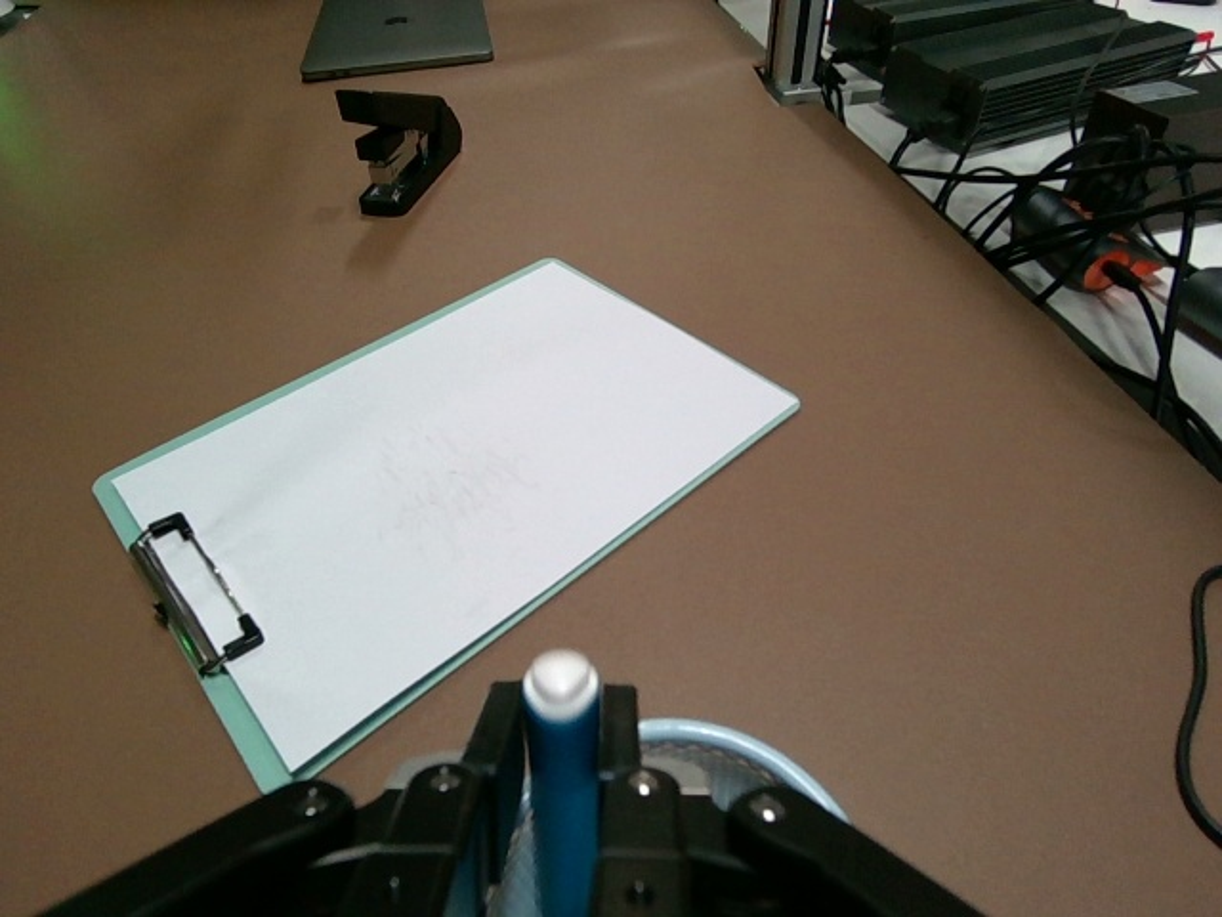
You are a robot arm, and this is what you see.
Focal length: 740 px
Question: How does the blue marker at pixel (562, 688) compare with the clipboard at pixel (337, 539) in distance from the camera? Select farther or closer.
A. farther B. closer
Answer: B

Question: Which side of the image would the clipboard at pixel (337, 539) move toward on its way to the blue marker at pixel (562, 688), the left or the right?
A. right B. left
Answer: A

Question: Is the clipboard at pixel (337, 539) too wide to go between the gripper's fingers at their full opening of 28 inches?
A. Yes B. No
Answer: B

